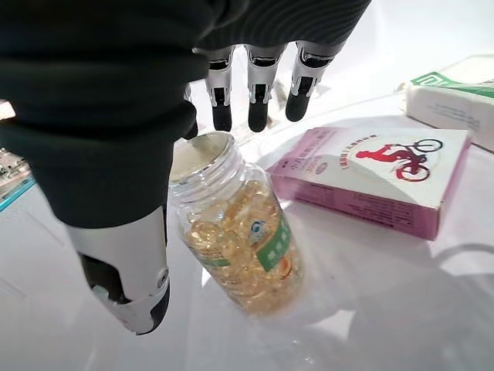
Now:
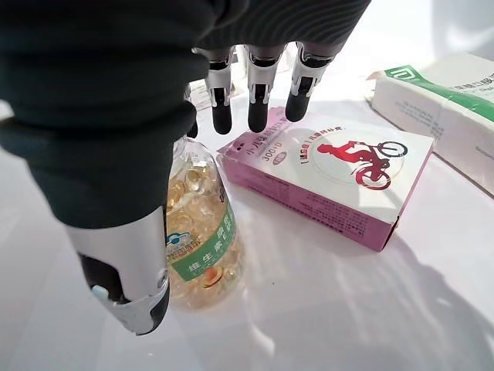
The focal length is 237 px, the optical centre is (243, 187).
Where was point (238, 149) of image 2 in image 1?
[283, 166]
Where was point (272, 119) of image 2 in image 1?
[309, 138]
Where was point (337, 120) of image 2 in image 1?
[372, 129]
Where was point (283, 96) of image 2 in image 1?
[317, 120]
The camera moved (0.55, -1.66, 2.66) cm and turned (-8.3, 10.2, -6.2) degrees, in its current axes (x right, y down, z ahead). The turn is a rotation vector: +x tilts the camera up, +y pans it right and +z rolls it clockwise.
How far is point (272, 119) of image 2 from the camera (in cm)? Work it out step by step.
In image 1: (309, 138)
Lens distortion: small
Corrected for the turn = (309, 138) rotated by (8.3, -10.2, 6.2) degrees = (274, 109)
Shift in y = 109 - 119 = -10 px
Pixels from centre = 109 - 187 = -78 px
Depth = (focal length * move down - pixels from centre * move ahead) / shift = (237 * (-1.66) - (-78) * 2.66) / (-10) = (-393.42 - (-207.48)) / (-10) = -185.94 / (-10) = 18.6 cm
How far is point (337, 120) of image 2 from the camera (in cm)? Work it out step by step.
In image 1: (372, 129)
Lens distortion: small
Corrected for the turn = (372, 129) rotated by (8.3, -10.2, 6.2) degrees = (333, 109)
Shift in y = 109 - 120 = -11 px
Pixels from centre = 109 - 187 = -78 px
Depth = (focal length * move down - pixels from centre * move ahead) / shift = (237 * (-1.66) - (-78) * 2.66) / (-11) = (-393.42 - (-207.48)) / (-11) = -185.94 / (-11) = 16.9 cm
